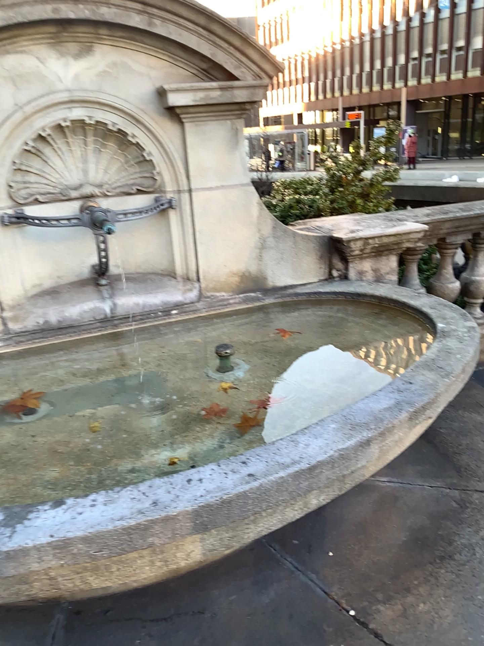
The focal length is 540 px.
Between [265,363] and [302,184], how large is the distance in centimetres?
251

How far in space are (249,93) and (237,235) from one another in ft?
2.17

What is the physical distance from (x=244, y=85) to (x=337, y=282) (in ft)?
3.58

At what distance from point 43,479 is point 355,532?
134 centimetres

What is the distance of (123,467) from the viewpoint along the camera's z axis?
1473 millimetres

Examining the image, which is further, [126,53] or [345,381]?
[126,53]

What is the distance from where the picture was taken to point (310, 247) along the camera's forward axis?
2846 millimetres

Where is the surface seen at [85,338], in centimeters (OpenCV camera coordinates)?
(-74, 11, 256)

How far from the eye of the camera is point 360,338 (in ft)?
9.70

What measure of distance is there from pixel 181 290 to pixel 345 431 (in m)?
1.39

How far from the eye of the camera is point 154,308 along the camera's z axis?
262 cm

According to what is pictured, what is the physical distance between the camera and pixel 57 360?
8.34 ft

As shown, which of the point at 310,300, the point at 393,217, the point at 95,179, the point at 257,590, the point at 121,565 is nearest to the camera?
the point at 121,565

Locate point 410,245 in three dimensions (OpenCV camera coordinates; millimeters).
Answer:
(964, -403, 3037)

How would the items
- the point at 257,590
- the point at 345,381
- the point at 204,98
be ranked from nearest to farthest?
the point at 345,381, the point at 257,590, the point at 204,98

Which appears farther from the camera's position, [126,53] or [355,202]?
[355,202]

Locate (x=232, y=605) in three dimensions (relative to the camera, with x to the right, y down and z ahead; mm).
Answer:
(-32, 1038, 1920)

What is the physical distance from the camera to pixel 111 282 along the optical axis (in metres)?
2.62

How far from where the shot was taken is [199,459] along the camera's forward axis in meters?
1.47

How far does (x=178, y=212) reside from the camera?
259cm

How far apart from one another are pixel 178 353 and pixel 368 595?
1.33 metres

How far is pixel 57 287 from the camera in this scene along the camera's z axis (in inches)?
100

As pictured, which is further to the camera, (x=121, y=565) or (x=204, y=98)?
(x=204, y=98)
